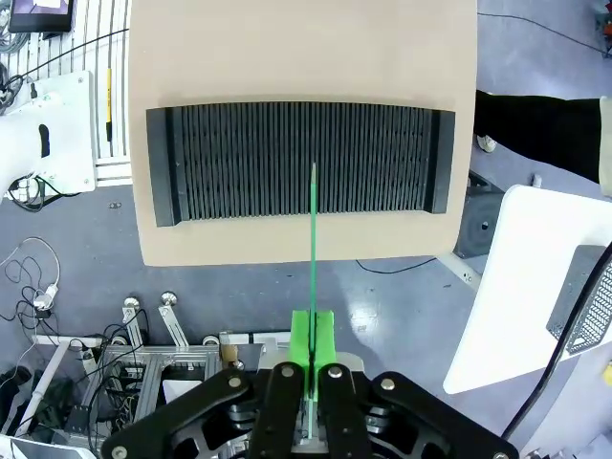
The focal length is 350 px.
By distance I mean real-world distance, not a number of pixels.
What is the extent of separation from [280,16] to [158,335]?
1.599 m

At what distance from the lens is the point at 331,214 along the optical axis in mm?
577

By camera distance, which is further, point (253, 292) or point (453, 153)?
point (253, 292)

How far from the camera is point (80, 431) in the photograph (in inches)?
36.70

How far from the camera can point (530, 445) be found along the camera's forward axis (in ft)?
10.119

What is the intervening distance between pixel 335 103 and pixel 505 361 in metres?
0.886

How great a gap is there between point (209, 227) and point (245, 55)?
280 mm

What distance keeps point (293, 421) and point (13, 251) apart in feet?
6.305

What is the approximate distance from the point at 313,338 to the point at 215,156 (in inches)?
16.69

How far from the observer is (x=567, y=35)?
1.360m

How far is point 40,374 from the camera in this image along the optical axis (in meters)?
1.571

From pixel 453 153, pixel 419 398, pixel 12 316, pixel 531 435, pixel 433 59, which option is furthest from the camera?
pixel 531 435

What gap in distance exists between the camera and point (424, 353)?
2.003 meters

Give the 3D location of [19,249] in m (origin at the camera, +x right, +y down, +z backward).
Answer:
(-1.446, 0.054, -1.301)

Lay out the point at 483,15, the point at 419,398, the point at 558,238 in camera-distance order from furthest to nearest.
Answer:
the point at 483,15, the point at 558,238, the point at 419,398

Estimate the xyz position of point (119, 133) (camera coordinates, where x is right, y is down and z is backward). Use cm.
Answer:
(-36.6, -20.7, -58.4)

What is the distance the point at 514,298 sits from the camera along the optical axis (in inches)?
30.20

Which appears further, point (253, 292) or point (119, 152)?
point (253, 292)

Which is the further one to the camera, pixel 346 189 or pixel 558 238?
pixel 558 238

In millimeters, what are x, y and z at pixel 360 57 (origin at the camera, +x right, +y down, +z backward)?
(88, -289, -492)

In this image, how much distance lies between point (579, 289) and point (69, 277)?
2.057m

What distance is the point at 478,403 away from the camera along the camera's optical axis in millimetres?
2332

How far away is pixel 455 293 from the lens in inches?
73.35
